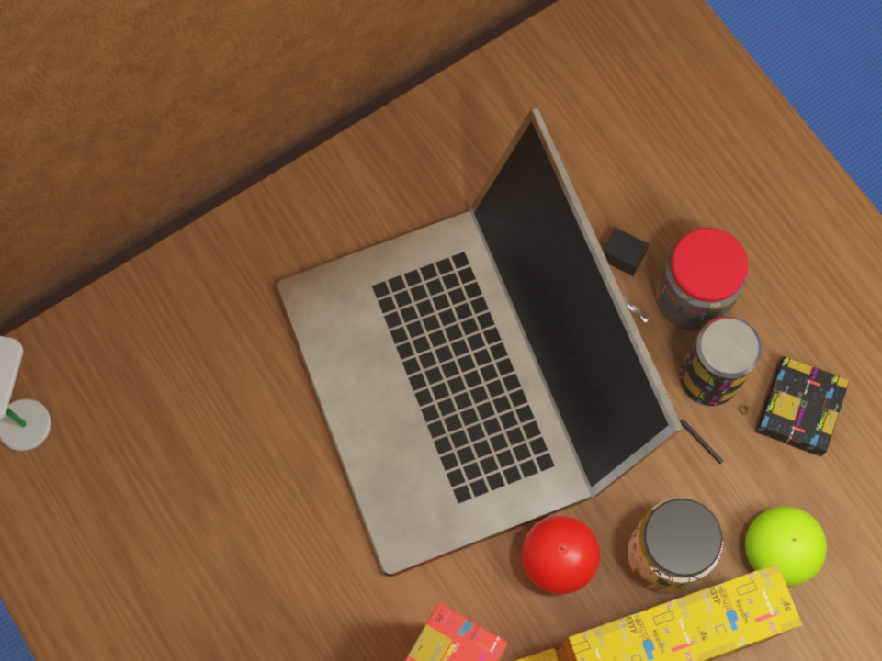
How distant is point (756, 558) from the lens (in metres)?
1.441

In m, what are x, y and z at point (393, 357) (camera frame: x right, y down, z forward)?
(-0.052, 0.030, 1.552)

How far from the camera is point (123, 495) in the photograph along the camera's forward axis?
1.522 metres

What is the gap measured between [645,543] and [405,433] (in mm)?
293

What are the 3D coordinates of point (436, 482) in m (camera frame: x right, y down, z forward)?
(-0.004, 0.162, 1.510)

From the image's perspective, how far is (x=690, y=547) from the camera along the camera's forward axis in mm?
1382

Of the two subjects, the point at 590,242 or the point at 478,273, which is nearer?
the point at 590,242

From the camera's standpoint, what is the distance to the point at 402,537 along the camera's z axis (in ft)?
4.897

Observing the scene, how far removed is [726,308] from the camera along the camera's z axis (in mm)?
1508

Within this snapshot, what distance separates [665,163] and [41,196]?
2.274ft

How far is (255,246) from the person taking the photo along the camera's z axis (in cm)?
160.6

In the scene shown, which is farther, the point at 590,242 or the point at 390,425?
the point at 390,425

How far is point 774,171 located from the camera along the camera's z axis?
1.626m

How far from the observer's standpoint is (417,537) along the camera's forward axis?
1.493 metres

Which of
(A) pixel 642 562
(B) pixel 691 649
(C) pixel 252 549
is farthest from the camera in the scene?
(C) pixel 252 549

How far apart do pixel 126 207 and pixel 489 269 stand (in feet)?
1.340

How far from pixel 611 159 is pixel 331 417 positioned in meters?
0.441

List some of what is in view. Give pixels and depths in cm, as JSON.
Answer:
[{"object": "can", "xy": [720, 361], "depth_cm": 143.2}, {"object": "block", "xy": [625, 251], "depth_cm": 156.7}]
